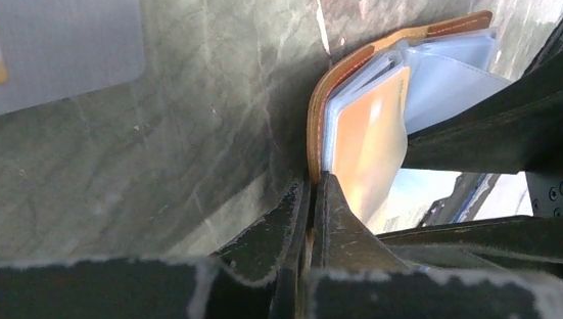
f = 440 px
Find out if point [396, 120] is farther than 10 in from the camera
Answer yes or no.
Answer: no
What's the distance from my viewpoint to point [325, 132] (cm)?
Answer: around 13.9 cm
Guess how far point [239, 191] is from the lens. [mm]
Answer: around 151 mm
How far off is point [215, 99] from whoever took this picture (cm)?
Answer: around 12.6 cm
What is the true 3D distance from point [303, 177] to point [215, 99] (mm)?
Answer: around 35 mm
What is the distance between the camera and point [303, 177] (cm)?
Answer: around 13.5 cm
